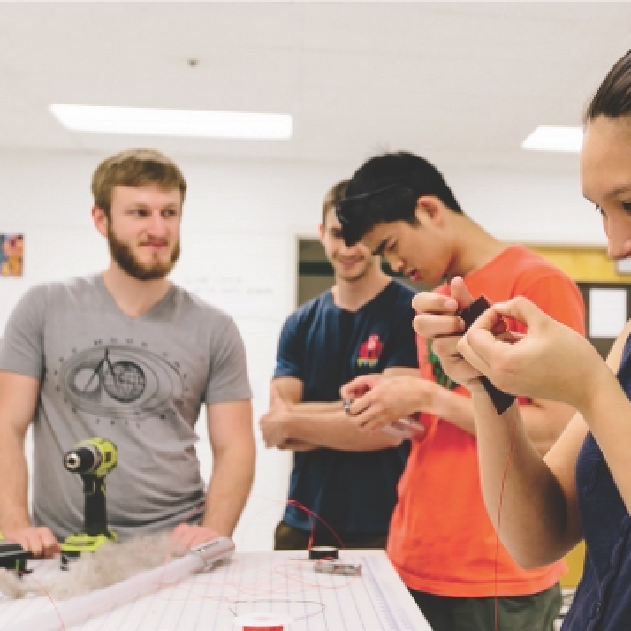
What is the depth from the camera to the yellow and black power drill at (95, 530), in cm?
159.7
